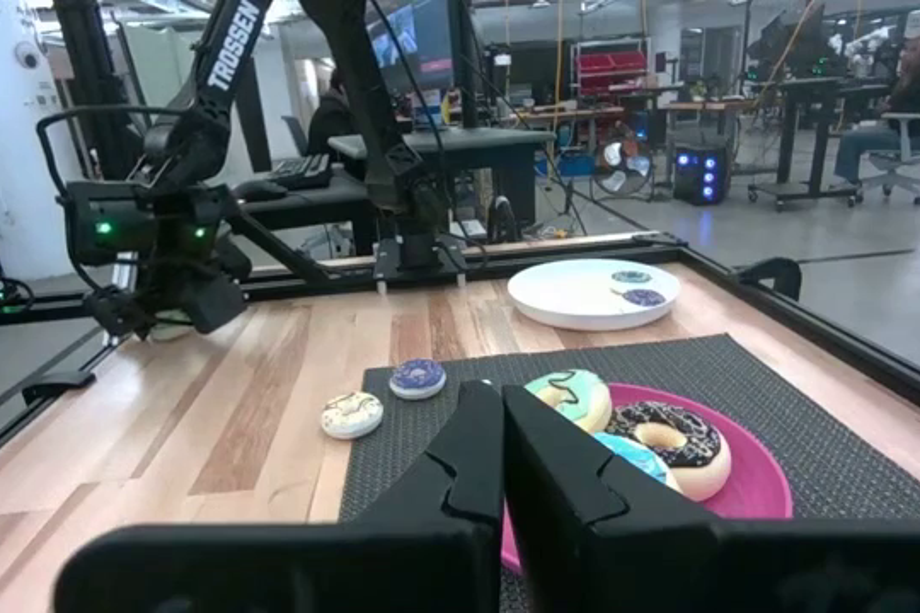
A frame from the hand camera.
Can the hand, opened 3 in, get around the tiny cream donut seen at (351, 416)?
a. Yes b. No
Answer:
a. Yes
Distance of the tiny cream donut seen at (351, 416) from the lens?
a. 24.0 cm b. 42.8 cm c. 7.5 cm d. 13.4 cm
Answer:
b. 42.8 cm
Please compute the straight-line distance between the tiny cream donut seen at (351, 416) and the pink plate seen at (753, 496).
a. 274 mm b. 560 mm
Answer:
a. 274 mm
